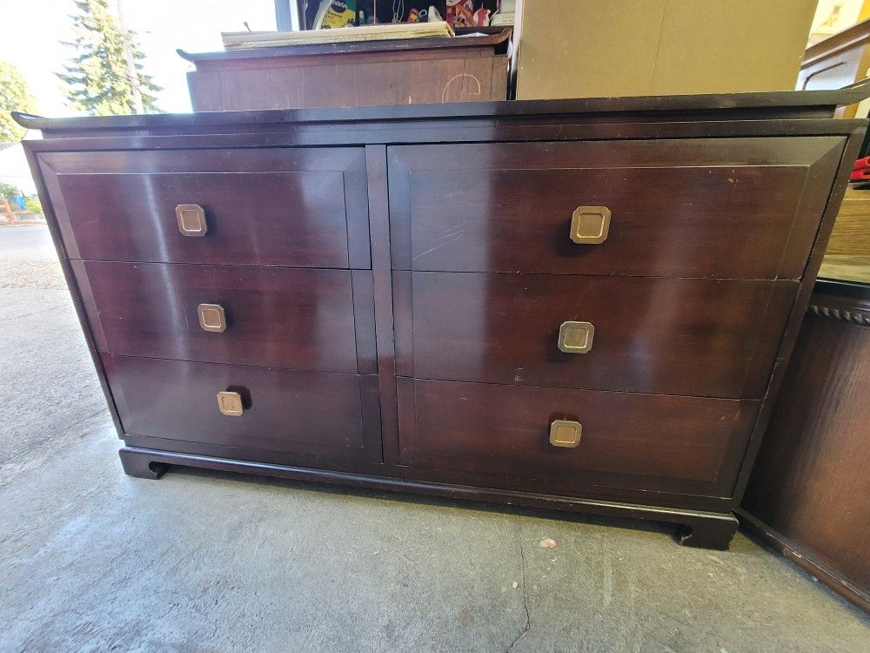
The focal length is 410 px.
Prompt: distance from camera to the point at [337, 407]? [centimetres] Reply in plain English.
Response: 87.3 centimeters.

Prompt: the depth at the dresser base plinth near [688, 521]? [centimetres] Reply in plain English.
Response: It's roughly 81.7 centimeters from the lens.

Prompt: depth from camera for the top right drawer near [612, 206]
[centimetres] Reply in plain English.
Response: It's 68.0 centimeters away.

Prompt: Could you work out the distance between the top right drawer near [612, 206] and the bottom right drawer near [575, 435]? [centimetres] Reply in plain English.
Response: Straight line: 42.6 centimeters.

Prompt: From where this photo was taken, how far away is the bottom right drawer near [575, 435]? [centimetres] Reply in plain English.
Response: The camera is 78.9 centimeters from the bottom right drawer near [575, 435].

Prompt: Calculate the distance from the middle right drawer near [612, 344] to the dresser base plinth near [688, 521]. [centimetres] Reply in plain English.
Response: Estimated: 40.8 centimeters.

